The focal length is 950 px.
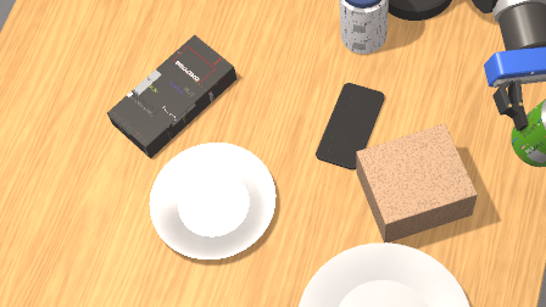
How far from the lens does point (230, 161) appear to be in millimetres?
1471

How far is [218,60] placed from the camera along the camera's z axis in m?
1.52

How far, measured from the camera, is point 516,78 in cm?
127.1

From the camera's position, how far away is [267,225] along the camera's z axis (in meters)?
1.41

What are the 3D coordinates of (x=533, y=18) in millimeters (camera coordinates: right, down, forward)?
(344, -178, 1271)

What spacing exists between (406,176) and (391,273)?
0.14 meters

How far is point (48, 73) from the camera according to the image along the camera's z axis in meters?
1.58

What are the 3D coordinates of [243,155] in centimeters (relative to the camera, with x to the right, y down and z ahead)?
(-4.6, 0.3, 146.8)

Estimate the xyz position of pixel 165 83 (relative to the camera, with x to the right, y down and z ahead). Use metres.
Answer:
(-0.171, -0.111, 1.508)

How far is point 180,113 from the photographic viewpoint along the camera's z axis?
58.30 inches

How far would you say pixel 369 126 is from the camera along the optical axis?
1.48m

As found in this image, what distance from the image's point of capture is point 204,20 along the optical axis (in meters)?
1.60

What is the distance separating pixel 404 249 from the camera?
1.38 m
